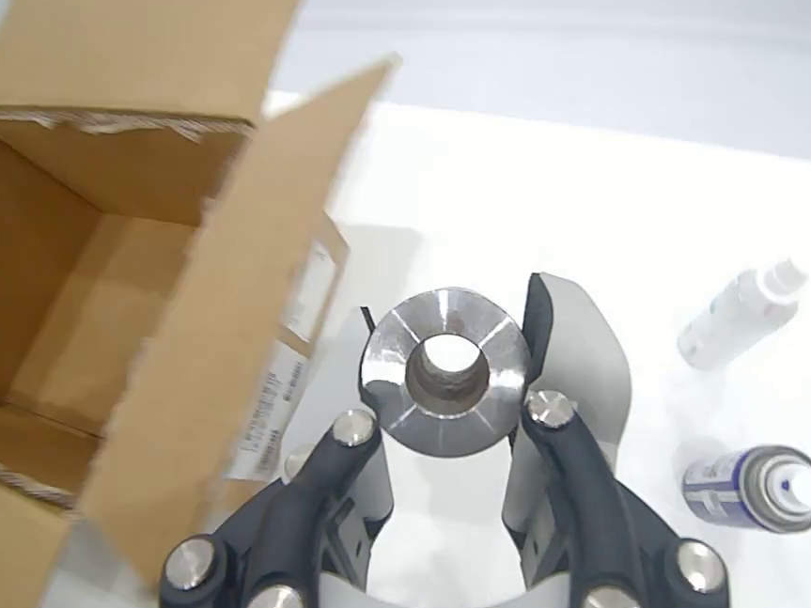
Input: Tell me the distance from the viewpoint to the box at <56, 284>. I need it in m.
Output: 0.440 m
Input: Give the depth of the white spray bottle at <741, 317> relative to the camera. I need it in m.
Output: 0.264 m
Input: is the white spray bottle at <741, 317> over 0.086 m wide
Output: no
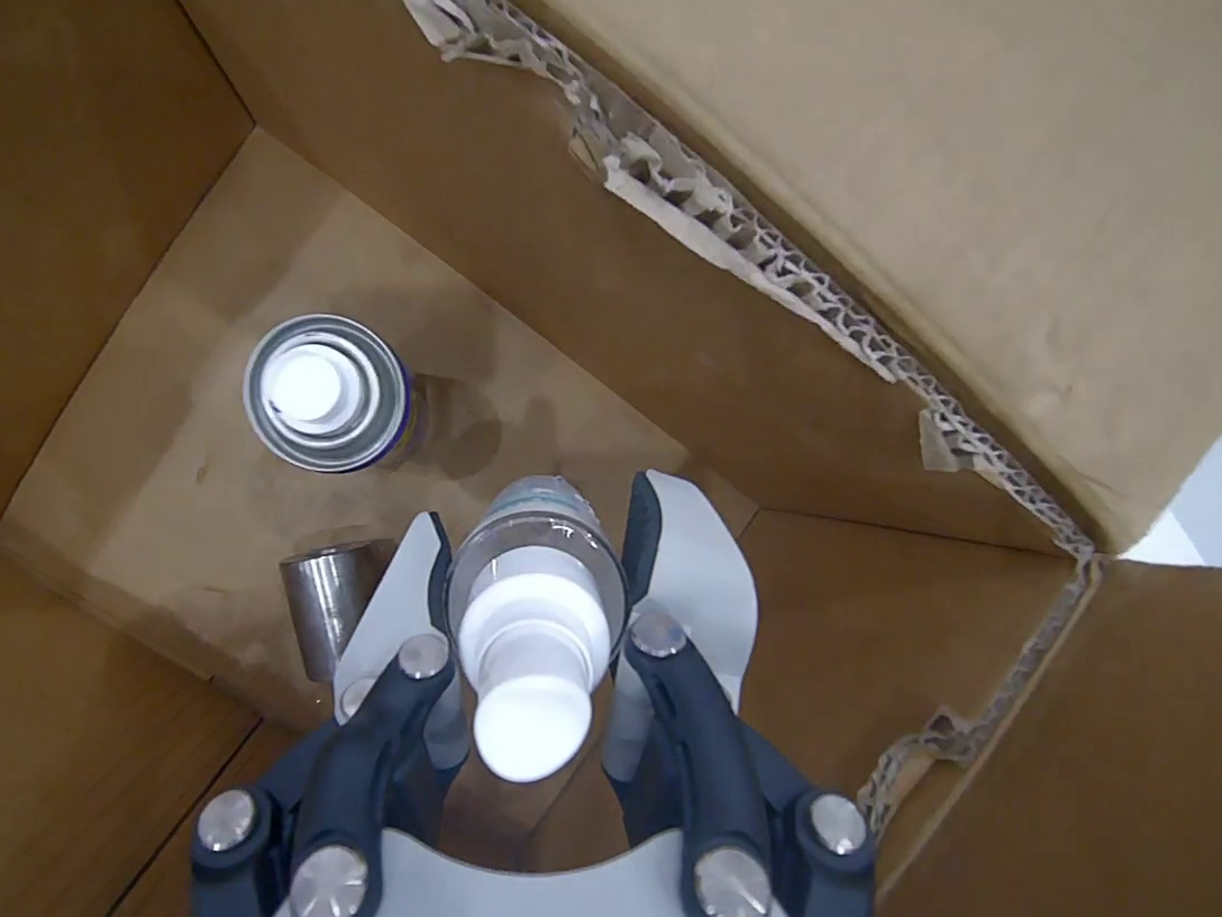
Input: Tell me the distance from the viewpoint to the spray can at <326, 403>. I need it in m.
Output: 0.138 m
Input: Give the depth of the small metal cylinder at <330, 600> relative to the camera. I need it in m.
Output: 0.216 m
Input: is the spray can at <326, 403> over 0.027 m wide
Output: yes
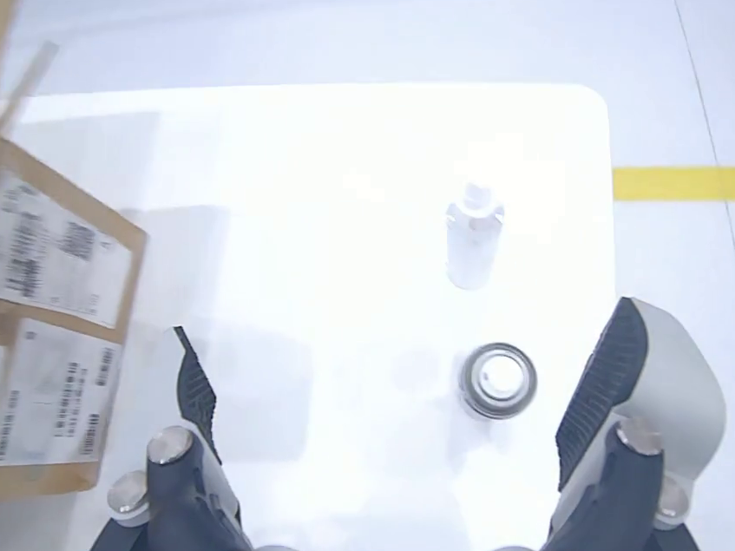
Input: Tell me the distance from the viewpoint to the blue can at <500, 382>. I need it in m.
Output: 0.228 m
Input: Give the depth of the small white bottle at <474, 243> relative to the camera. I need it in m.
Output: 0.283 m
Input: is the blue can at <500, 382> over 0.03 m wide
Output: yes
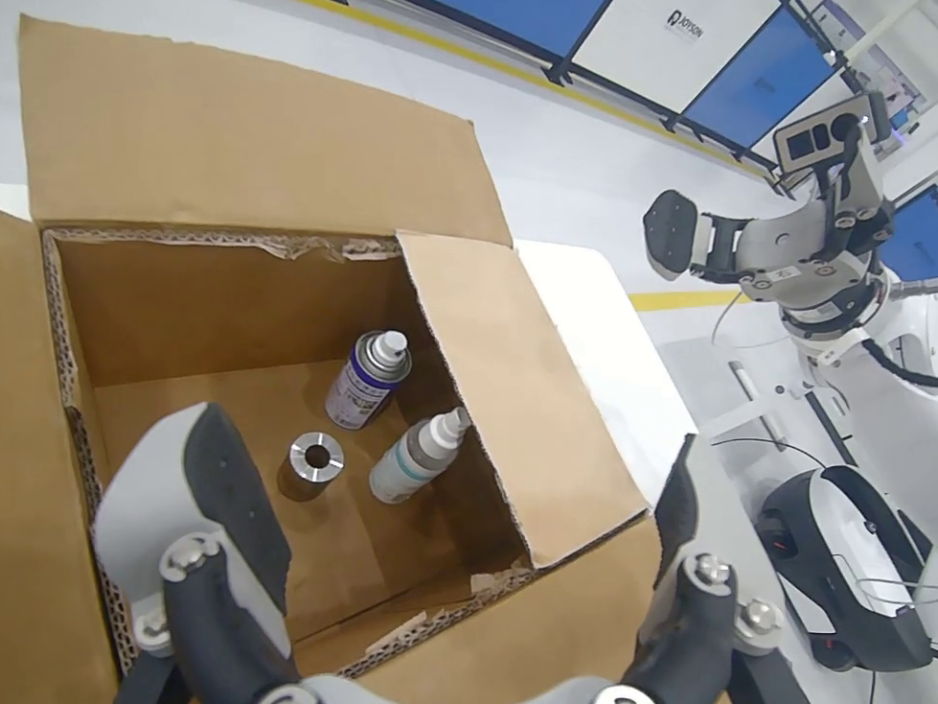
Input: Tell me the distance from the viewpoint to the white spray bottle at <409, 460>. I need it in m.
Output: 0.329 m
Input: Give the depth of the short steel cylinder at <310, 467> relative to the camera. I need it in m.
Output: 0.323 m
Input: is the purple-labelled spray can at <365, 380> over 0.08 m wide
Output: no
